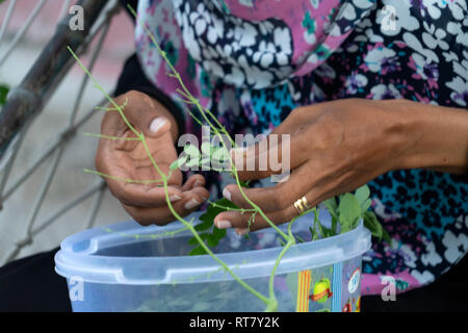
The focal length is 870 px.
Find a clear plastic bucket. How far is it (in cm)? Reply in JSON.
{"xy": [202, 280], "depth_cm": 64.2}
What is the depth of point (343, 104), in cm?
70.6
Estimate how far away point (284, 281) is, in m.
0.661
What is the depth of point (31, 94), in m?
0.876
